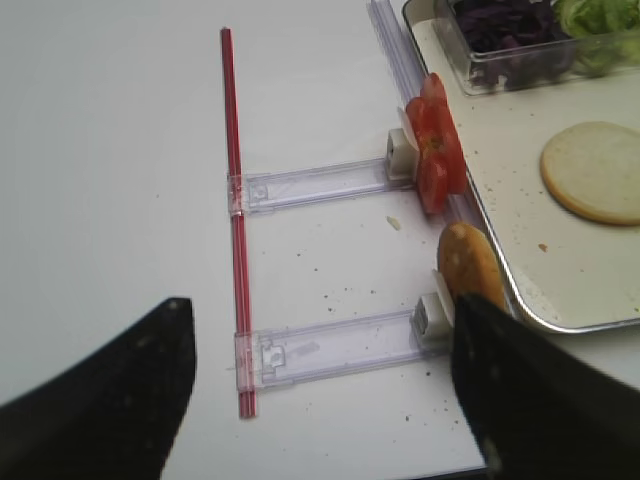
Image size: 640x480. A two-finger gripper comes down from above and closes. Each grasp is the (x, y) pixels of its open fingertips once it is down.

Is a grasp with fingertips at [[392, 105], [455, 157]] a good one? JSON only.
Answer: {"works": false, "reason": "finger_hits_object"}

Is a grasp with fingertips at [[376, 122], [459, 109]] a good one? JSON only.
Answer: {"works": true}

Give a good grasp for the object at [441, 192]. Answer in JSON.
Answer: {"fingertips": [[373, 147], [475, 128]]}

